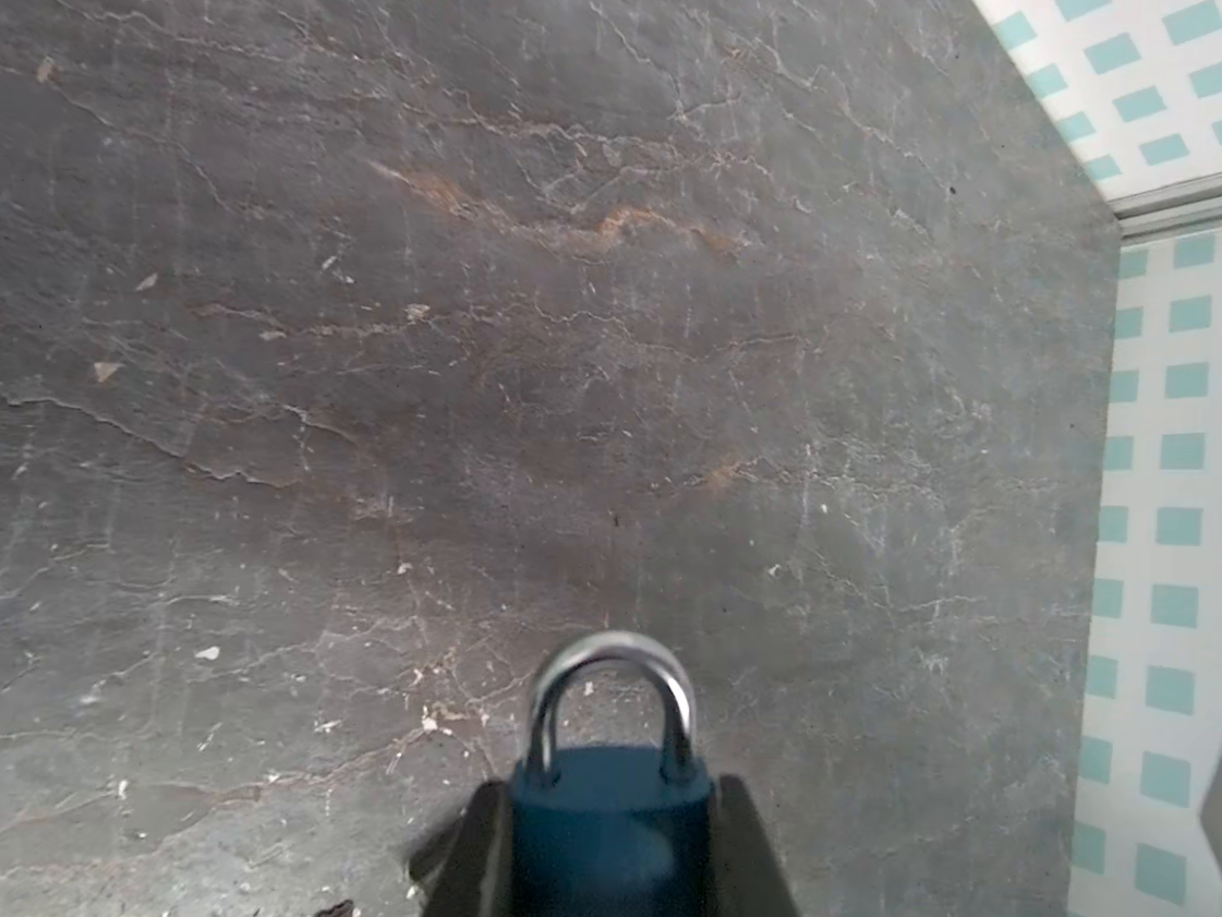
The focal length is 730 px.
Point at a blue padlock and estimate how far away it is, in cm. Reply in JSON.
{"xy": [607, 837], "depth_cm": 8.3}
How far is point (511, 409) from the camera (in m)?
0.264
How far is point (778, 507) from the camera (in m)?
0.350
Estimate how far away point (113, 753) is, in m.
0.187
